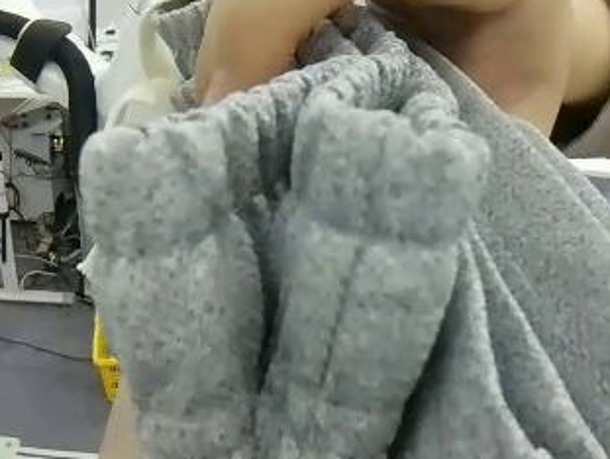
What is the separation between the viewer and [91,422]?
2008 mm

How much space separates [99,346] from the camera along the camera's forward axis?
2077 millimetres

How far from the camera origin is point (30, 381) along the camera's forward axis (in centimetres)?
214.6

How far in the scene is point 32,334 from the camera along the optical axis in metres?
2.360

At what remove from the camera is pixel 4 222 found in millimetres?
2370

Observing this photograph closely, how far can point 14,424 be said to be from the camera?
1.952m

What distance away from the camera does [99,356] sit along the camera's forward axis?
2.061 metres

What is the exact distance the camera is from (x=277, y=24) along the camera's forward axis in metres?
0.140

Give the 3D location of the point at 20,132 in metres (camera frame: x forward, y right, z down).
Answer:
(2.803, -1.187, -0.410)

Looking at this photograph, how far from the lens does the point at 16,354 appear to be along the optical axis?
225.6 cm
